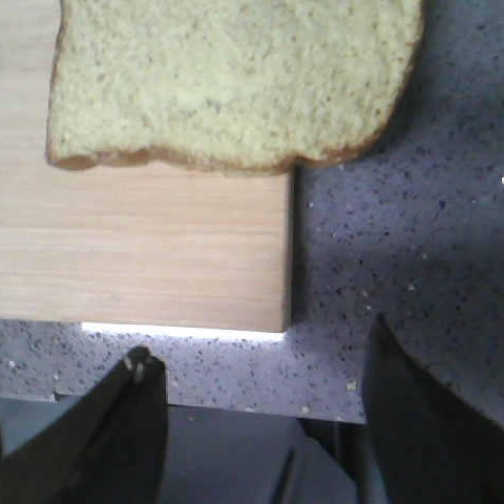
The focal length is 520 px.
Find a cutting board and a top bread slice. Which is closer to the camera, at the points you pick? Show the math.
Cutting board: pixel (156, 244), depth: about 22.3 cm
Top bread slice: pixel (246, 86), depth: about 19.8 cm
Depths: 19.8 < 22.3
Answer: top bread slice
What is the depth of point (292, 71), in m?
0.194
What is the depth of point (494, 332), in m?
0.210
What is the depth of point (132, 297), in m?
0.225
